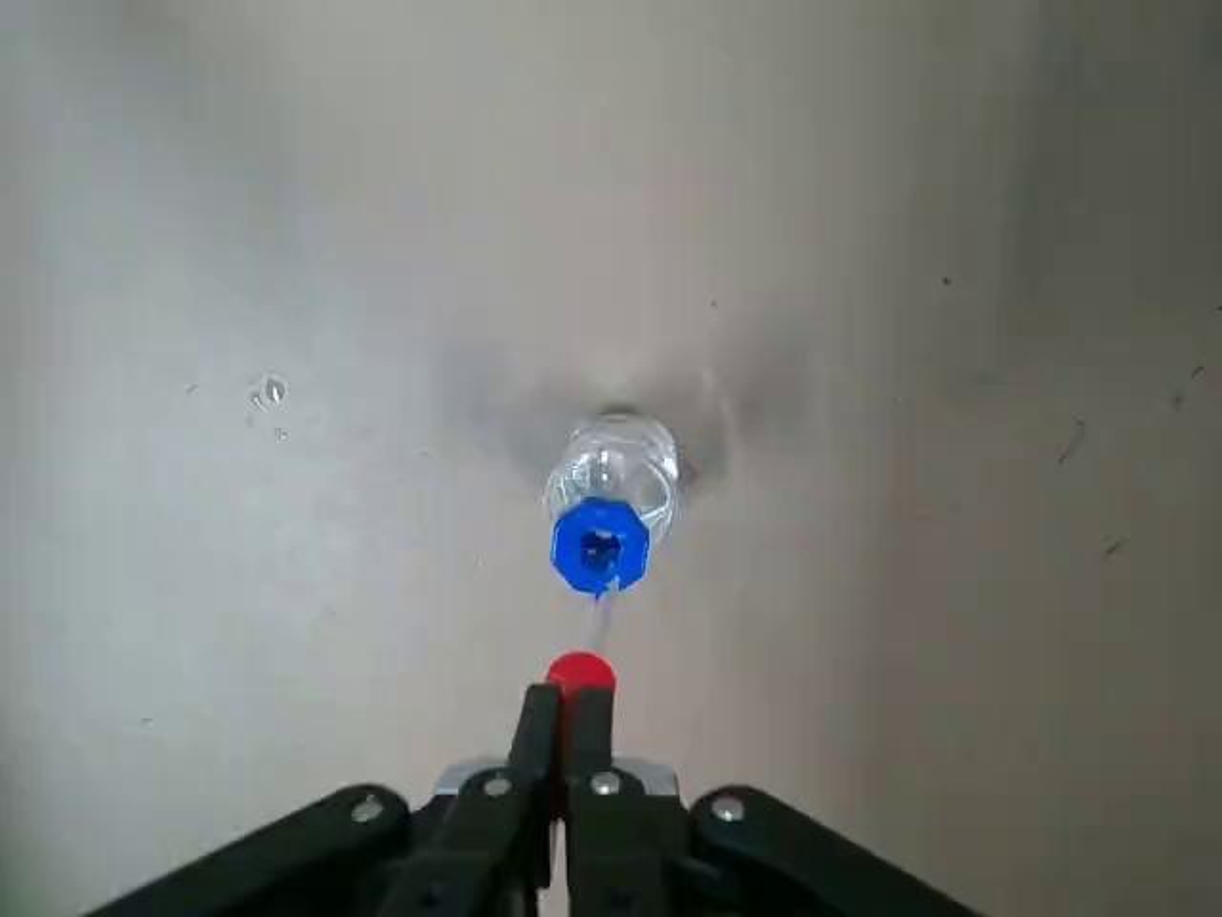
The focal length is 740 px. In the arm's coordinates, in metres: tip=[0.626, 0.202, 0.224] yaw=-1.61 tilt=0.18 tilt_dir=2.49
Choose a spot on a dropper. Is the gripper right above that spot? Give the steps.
Dropper: pixel (583, 671)
Going straight down, the gripper lands at: (621, 537)
Offset right in the picture ≈ 0.003 m
Offset up in the picture ≈ 0.011 m (as if seen from straight overhead; perspective puts the point's pixel below the landing spot)
Picture right, in the arm's axes = (cos(yaw), sin(yaw)) = (cos(-1.61), sin(-1.61)) = (-0.039, -0.999)
Picture up, in the arm's axes = (-sin(yaw), cos(yaw)) = (0.999, -0.039)
Move = offset right × picture right + offset up × picture up = 0.003 × (-0.039, -0.999) + 0.011 × (0.999, -0.039) = (0.011, -0.003) m
New position = tip + move = (0.626, 0.202) + (0.011, -0.003) = (0.637, 0.199) m
Distance to move = √(0.011² + (-0.003)²) = 0.011 m
Lined up (within 0.02 m)? 0.011 < 0.02, so yes
